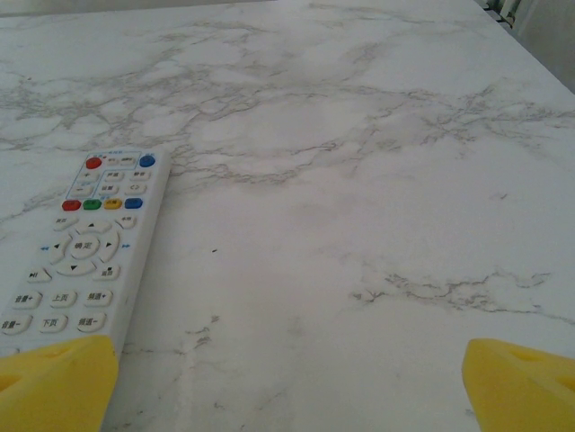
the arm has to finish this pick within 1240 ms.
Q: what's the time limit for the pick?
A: 1240 ms
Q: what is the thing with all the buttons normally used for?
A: it's used to control a tv or set-top box from a distance.
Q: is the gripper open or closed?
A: it's open, with the two yellow fingers spread wide apart.
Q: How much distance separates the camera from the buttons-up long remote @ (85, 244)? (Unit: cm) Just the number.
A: 16
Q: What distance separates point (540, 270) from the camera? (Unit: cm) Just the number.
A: 17
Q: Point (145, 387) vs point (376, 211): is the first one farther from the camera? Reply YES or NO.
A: NO
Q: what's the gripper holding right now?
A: nothing
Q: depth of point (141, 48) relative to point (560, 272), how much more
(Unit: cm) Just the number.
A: 14
